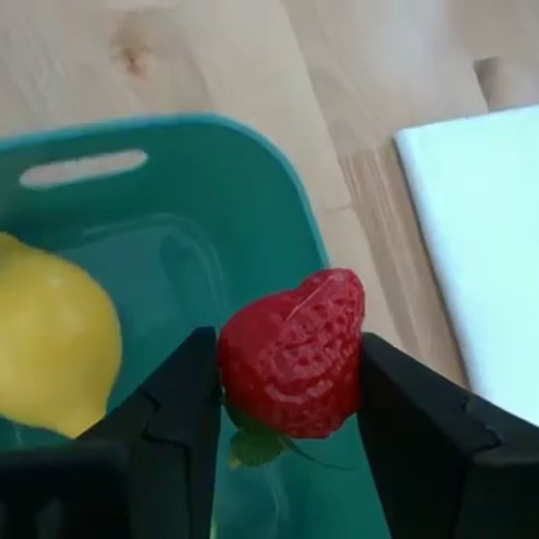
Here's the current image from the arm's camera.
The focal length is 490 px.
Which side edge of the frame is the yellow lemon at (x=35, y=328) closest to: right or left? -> Left
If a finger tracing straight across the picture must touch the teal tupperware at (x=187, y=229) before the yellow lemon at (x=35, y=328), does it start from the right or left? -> Right
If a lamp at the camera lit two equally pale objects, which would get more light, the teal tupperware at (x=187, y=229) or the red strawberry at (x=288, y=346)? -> The red strawberry
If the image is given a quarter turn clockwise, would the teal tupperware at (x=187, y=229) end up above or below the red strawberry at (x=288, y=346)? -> Above
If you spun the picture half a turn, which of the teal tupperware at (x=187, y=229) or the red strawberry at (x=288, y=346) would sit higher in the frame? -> The red strawberry
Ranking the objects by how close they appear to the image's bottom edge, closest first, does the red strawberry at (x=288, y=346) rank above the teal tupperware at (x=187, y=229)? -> Yes
